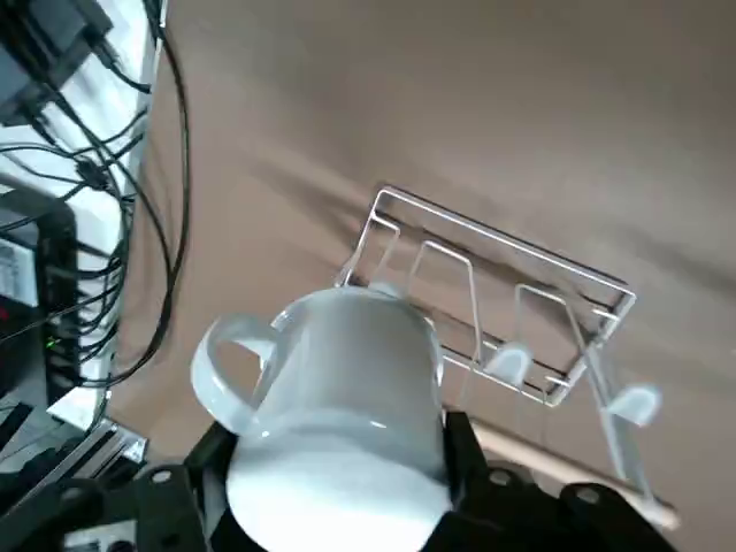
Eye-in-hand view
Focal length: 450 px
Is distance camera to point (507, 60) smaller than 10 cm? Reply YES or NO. NO
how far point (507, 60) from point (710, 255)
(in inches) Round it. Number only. 9
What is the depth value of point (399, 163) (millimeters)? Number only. 374
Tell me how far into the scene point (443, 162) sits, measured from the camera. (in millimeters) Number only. 366
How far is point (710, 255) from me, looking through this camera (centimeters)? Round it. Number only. 35
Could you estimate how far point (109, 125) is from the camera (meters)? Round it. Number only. 0.43
